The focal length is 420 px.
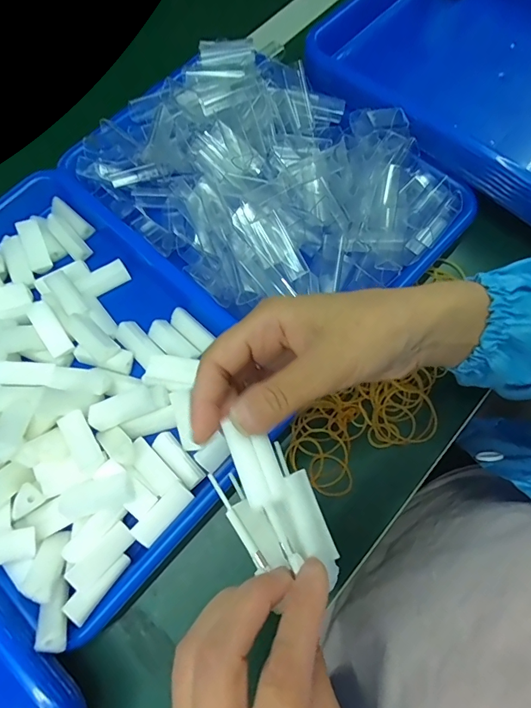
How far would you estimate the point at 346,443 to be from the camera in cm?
32.7

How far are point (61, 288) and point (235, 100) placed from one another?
0.225m

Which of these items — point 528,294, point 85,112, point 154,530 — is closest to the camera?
point 528,294

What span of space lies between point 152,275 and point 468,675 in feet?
1.163

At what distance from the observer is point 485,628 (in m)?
0.212

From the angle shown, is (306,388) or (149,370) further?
(149,370)

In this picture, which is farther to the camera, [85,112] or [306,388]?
[85,112]

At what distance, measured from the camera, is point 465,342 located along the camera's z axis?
0.231 m

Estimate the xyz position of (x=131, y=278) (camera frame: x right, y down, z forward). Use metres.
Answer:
(-0.121, -0.068, 0.377)

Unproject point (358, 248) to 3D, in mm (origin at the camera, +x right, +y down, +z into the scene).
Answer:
(77, -88, 346)

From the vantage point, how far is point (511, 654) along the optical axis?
19.4cm

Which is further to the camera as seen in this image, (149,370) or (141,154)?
(141,154)

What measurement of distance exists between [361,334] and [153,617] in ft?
0.831

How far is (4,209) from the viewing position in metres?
0.381

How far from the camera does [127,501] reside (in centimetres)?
28.6

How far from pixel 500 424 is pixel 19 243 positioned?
50.0 cm

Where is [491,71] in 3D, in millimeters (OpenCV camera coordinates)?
(228, -286, 422)

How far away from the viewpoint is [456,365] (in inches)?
9.77

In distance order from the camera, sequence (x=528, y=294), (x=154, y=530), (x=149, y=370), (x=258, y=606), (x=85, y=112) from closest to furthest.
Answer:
(x=258, y=606) < (x=528, y=294) < (x=154, y=530) < (x=149, y=370) < (x=85, y=112)

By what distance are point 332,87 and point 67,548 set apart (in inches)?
17.78

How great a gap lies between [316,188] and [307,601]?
291 mm

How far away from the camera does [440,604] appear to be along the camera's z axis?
0.245m

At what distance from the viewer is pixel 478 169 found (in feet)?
1.190
